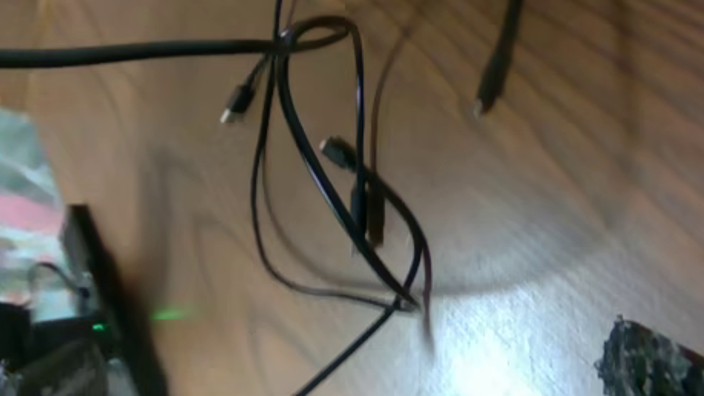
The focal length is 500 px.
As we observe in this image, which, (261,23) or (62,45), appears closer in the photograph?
(261,23)

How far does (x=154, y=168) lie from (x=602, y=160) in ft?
1.41

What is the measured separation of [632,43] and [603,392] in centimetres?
15.1

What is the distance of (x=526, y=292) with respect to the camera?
0.795 ft

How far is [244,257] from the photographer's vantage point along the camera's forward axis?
1.313ft

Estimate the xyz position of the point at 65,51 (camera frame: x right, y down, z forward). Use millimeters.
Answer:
(-386, -197, 657)

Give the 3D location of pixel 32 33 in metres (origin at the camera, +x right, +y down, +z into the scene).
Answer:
(-0.527, -0.272, 0.804)

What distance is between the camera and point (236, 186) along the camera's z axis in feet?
1.34

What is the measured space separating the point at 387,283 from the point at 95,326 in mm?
377

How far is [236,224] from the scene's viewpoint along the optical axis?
1.338ft

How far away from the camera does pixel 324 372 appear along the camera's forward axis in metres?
0.34

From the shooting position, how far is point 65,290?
57.1 cm

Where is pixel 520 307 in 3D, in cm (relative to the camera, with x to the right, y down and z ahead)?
(8.2, 5.3, 24.4)

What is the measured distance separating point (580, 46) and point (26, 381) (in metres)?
0.24

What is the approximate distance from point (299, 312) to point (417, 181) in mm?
135

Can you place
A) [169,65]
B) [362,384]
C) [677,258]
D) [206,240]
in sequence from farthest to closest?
1. [169,65]
2. [206,240]
3. [362,384]
4. [677,258]

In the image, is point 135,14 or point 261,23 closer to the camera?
point 261,23

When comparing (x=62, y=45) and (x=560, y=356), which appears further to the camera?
(x=62, y=45)

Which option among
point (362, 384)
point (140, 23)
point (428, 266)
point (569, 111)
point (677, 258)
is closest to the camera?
point (677, 258)

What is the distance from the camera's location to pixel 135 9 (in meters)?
0.55

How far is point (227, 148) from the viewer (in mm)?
421

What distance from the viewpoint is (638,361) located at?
84mm

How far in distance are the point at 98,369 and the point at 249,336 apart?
315 millimetres
